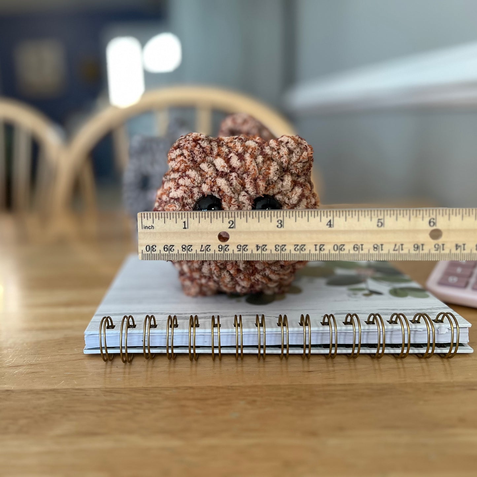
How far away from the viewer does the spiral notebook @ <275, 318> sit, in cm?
35.1 centimetres
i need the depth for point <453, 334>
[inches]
13.0 inches
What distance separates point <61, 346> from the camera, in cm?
35.8 centimetres
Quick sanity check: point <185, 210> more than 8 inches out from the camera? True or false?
true
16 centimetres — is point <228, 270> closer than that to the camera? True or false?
false
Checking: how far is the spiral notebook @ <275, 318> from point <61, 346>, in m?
0.114 metres
